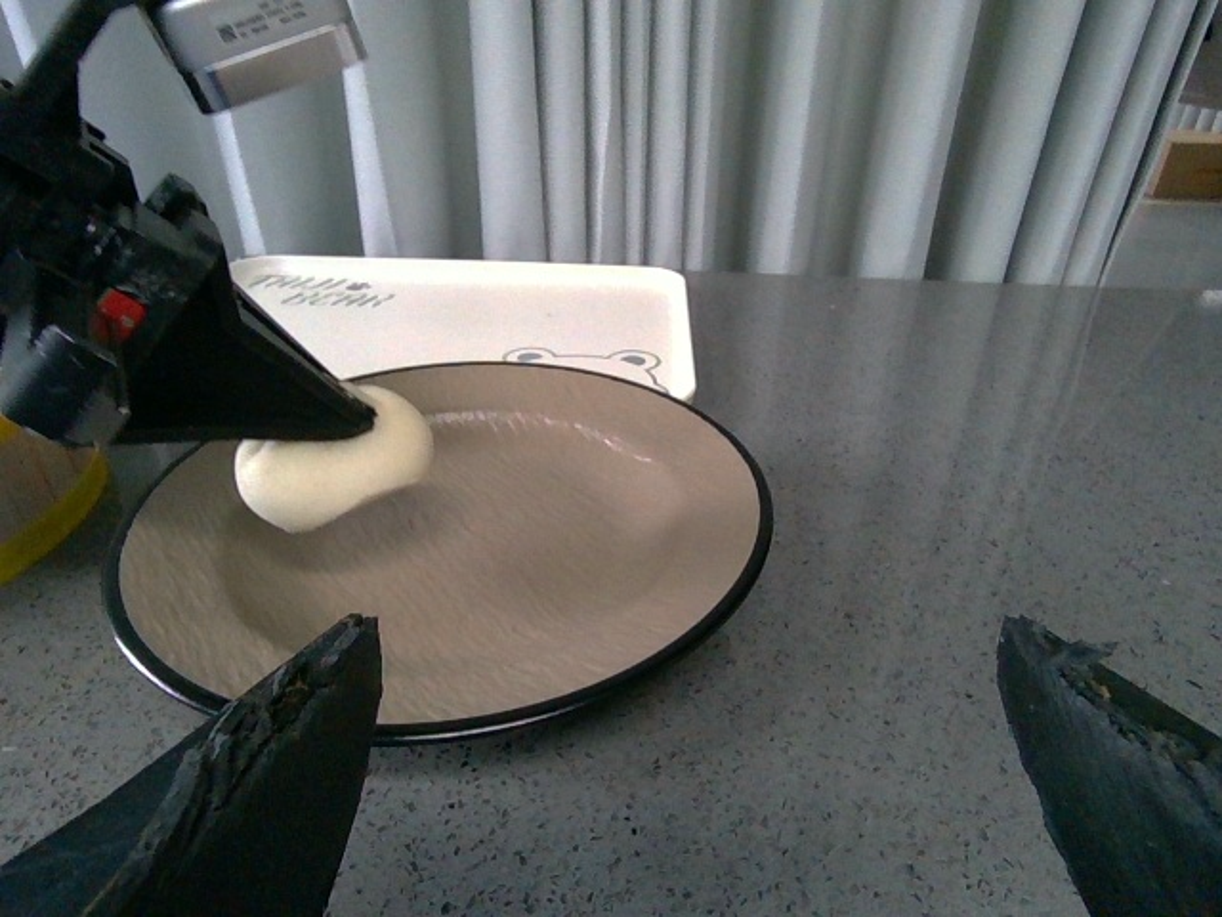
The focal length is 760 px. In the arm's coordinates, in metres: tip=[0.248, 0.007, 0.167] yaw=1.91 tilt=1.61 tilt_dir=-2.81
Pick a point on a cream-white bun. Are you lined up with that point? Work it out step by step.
Cream-white bun: pixel (298, 486)
Going straight down, the gripper lands: below the picture
Gap right in the picture ≈ -0.111 m
Gap up in the picture ≈ 0.138 m
Picture right, in the arm's axes = (cos(yaw), sin(yaw)) = (cos(1.91), sin(1.91)) = (-0.333, 0.943)
Picture up, in the arm's axes = (-sin(yaw), cos(yaw)) = (-0.943, -0.333)
Move = gap right × picture right + gap up × picture up = -0.111 × (-0.333, 0.943) + 0.138 × (-0.943, -0.333) = (-0.093, -0.151) m
Target = tip + move = (0.248, 0.007) + (-0.093, -0.151) = (0.155, -0.144) m
Distance to move = √((-0.093)² + (-0.151)²) = 0.177 m
Lined up (within 0.02 m)? 0.177 ≥ 0.02, so no
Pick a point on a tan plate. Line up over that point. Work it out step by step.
Tan plate: pixel (583, 530)
Going straight down, the gripper lands: below the picture
Gap right in the picture ≈ -0.021 m
Gap up in the picture ≈ 0.178 m
Picture right, in the arm's axes = (cos(yaw), sin(yaw)) = (cos(1.91), sin(1.91)) = (-0.333, 0.943)
Picture up, in the arm's axes = (-sin(yaw), cos(yaw)) = (-0.943, -0.333)
Move = gap right × picture right + gap up × picture up = -0.021 × (-0.333, 0.943) + 0.178 × (-0.943, -0.333) = (-0.161, -0.079) m
Target = tip + move = (0.248, 0.007) + (-0.161, -0.079) = (0.087, -0.072) m
Distance to move = √((-0.161)² + (-0.079)²) = 0.179 m
Lined up to begin with (within 0.02 m)? 0.179 ≥ 0.02, so no
